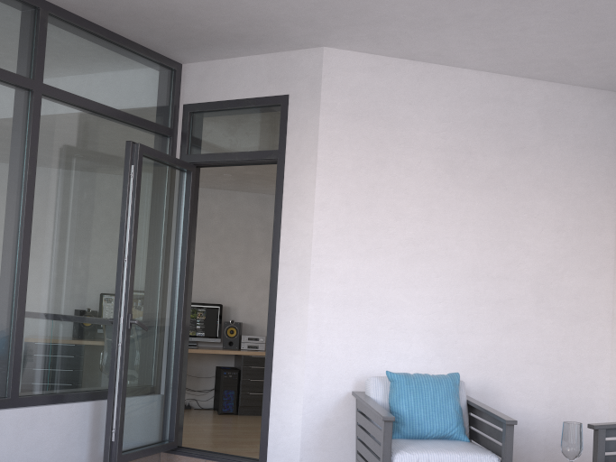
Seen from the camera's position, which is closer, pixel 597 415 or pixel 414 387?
pixel 414 387

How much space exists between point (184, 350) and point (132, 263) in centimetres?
103

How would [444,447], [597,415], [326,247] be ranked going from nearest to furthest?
1. [444,447]
2. [326,247]
3. [597,415]

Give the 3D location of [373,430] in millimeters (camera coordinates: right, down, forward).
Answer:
(384, 1165, 4601)

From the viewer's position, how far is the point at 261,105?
5554 millimetres

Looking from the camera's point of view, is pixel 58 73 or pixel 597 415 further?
pixel 597 415

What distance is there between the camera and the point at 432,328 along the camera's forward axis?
5.38 meters

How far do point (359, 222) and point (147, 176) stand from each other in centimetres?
142

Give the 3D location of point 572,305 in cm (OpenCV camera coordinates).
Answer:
(190, 53, 566)

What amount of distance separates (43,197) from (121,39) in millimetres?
1244

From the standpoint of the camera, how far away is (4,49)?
4657mm

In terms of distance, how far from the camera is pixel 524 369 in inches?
218

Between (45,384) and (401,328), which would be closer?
(45,384)

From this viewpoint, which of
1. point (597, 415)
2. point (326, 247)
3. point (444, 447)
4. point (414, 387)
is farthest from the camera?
point (597, 415)

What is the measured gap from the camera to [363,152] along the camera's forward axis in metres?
5.36

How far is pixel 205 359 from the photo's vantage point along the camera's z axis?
32.1ft

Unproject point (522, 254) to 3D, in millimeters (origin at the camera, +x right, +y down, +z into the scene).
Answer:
(1517, 169, 5596)

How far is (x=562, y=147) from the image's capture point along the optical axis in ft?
18.8

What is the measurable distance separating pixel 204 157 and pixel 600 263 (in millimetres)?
2962

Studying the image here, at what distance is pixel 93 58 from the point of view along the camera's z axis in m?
5.24

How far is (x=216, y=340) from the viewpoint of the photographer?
964 centimetres

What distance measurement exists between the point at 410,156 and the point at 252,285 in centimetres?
491

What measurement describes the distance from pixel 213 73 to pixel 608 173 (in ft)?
9.72
